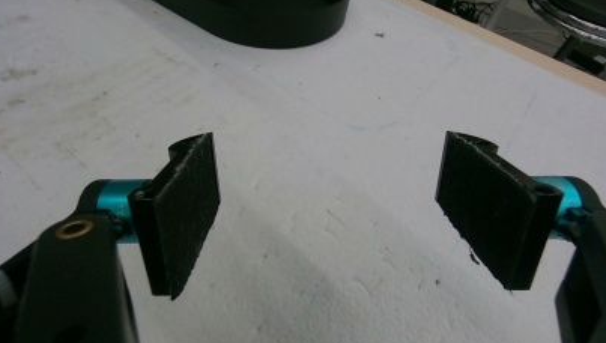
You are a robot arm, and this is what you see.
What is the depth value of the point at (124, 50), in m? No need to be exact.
0.25 m

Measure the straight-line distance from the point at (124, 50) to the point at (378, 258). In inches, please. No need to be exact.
9 in

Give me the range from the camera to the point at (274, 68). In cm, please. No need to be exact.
26 cm

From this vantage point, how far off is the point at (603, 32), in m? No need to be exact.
0.72 m

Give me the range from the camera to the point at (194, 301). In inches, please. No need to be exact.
6 in

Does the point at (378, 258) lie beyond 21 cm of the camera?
no

